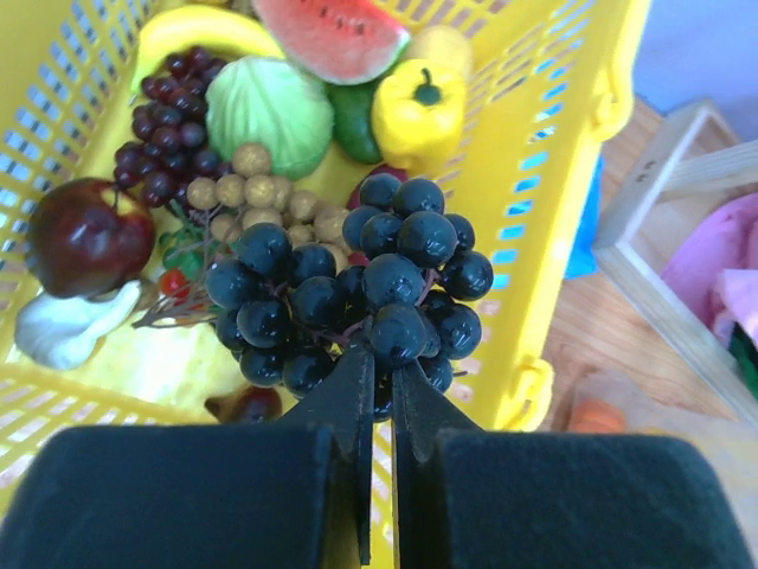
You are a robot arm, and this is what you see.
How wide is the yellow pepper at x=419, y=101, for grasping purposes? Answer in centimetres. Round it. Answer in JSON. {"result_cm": 7}
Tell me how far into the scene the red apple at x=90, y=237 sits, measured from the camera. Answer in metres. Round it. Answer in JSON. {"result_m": 0.30}
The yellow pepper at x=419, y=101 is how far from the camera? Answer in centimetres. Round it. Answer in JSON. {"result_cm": 33}
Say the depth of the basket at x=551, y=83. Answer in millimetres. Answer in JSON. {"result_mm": 289}
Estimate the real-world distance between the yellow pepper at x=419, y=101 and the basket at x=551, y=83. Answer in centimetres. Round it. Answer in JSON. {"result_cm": 9}
